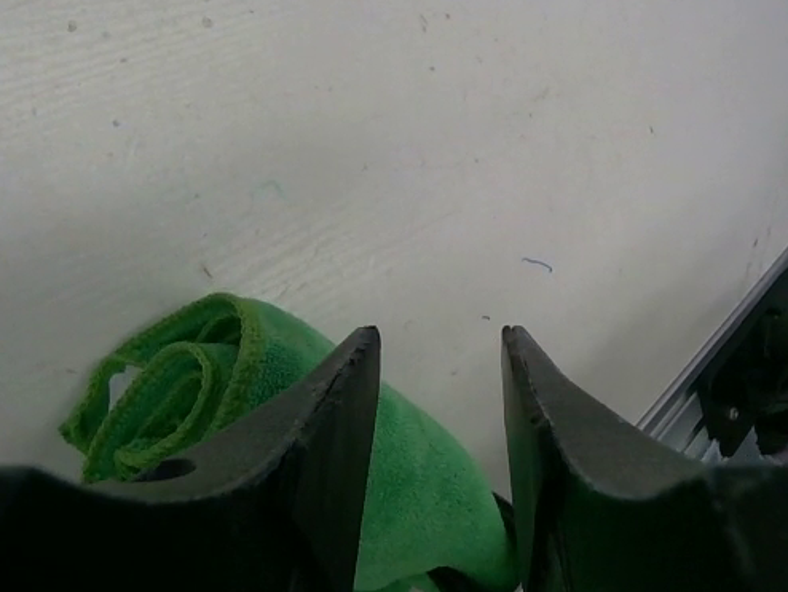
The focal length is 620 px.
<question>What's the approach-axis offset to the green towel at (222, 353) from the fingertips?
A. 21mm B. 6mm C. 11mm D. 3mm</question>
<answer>A</answer>
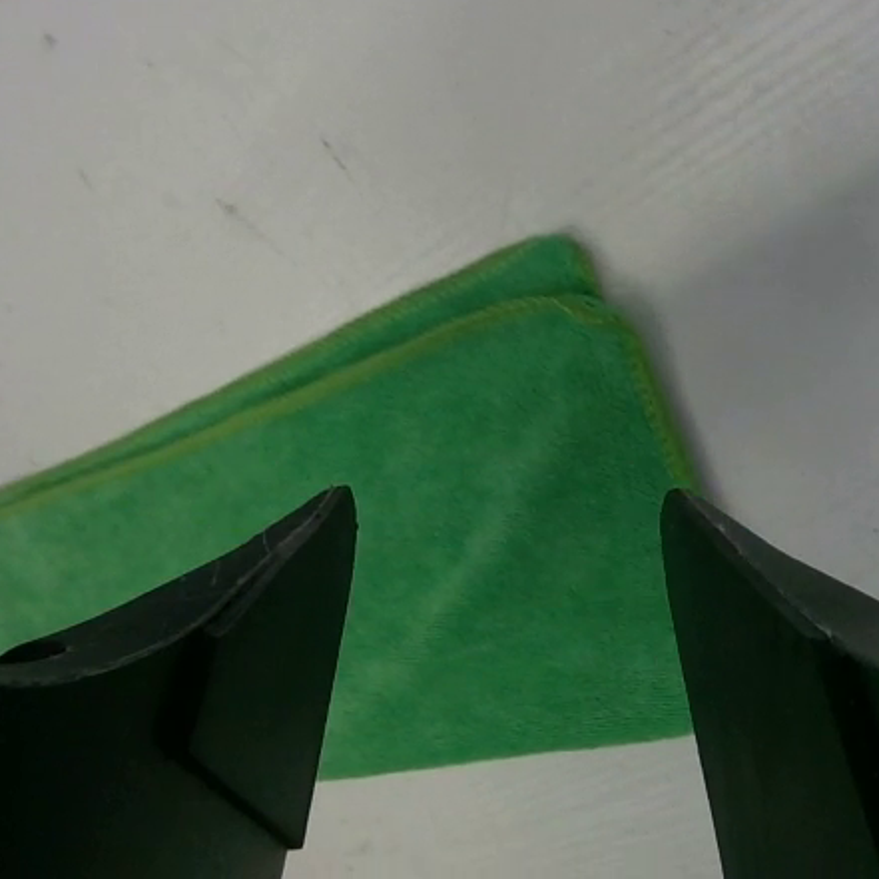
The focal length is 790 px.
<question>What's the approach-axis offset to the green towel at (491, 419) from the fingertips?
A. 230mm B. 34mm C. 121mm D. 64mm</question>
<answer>D</answer>
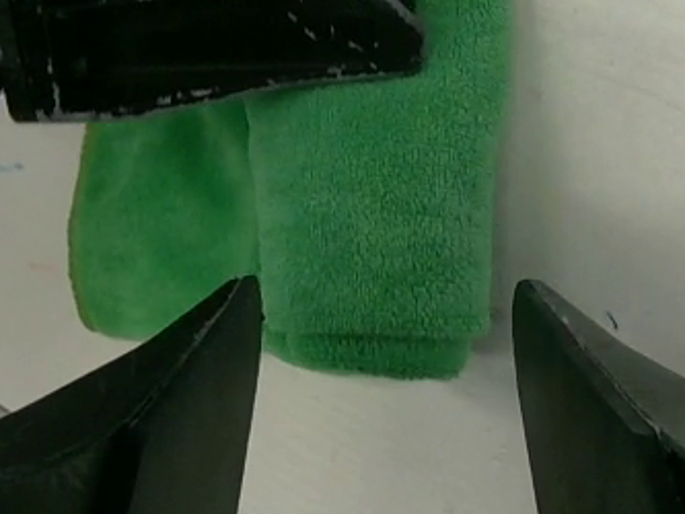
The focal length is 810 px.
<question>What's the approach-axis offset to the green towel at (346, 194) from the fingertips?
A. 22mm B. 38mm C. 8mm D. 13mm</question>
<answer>B</answer>
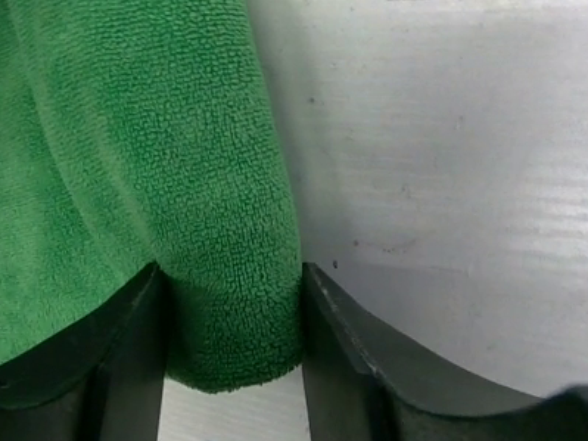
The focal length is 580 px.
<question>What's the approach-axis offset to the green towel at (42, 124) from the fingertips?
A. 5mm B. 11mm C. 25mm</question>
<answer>C</answer>
